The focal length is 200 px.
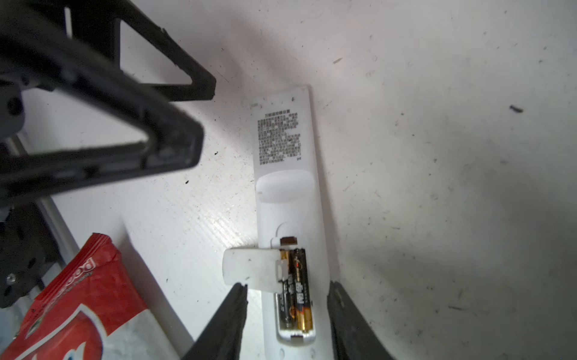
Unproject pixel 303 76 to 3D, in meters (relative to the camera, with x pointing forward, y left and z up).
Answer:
(0.174, -0.014, 0.081)

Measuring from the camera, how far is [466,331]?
0.126 m

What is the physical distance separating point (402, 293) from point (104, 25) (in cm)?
24.0

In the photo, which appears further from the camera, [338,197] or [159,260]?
[159,260]

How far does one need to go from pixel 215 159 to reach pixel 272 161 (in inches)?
2.35

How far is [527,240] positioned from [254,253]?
0.575 ft

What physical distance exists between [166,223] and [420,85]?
0.233 metres

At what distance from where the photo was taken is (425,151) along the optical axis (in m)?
0.145

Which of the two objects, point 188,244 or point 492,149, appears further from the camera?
point 188,244

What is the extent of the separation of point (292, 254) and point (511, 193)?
147 mm

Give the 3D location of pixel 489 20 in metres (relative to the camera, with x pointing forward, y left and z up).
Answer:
(0.151, -0.150, 0.109)

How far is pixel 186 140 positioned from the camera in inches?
2.50

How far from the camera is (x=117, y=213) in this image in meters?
0.191

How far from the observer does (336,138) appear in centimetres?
16.0

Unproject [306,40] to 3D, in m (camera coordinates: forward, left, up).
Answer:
(0.178, -0.017, 0.112)

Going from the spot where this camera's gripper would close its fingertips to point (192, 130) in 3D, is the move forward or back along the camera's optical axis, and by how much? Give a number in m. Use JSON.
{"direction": "back", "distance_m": 0.032}

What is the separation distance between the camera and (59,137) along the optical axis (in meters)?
0.223

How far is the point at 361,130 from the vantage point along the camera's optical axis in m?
0.157

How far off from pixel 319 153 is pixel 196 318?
158mm

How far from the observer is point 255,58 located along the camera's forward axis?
0.611ft

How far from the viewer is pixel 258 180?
0.492ft

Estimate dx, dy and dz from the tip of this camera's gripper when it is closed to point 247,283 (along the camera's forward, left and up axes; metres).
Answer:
(0.050, 0.028, -0.021)

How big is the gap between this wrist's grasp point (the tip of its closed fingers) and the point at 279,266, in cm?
3.9

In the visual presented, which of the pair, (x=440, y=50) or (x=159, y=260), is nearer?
(x=440, y=50)

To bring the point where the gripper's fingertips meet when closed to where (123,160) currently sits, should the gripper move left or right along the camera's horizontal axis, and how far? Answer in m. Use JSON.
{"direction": "left", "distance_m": 0.047}
